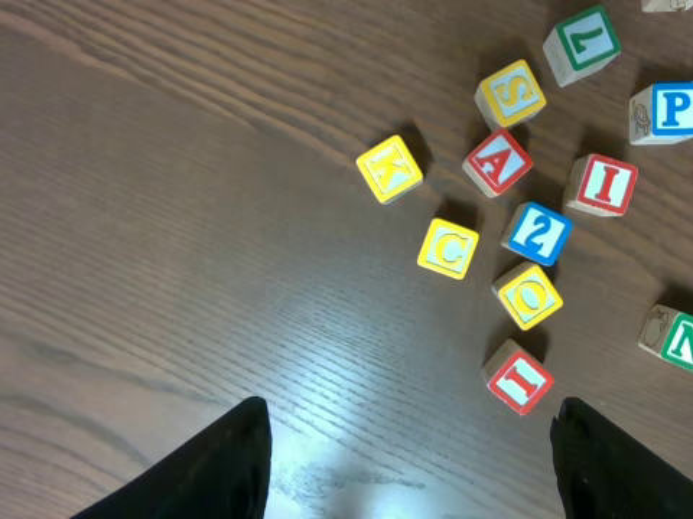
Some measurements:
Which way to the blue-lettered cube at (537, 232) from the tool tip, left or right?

I'm going with right.

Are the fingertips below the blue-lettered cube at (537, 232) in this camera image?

Yes.

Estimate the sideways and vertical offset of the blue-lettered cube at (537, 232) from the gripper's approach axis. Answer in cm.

Move 7.7 cm to the right and 3.4 cm down.

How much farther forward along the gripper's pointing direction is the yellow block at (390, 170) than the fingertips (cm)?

The yellow block at (390, 170) is 19.9 cm ahead.

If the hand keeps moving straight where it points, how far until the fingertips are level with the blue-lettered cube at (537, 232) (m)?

I'd say 0.184 m.

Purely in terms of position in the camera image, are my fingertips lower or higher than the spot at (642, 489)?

The fingertips are higher in the camera image.

